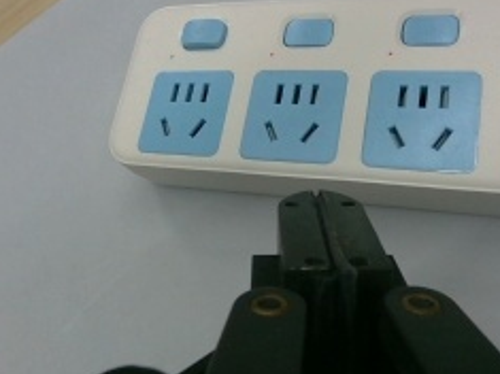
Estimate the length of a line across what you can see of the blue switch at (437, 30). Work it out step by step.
True span ≈ 1.8 cm
Edges: (403, 30), (458, 30)
Span in the image = 458 - 403 = 55 px
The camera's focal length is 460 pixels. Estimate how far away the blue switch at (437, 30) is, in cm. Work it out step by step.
Depth = focal length * true span / span in the image = 460 * 1.8 / 55 = 15.1 cm
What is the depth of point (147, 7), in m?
0.24
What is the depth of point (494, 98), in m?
0.14
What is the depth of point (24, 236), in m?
0.22
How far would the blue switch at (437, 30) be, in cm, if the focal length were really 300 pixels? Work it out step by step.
Depth = focal length * true span / span in the image = 300 * 1.8 / 55 = 9.8 cm
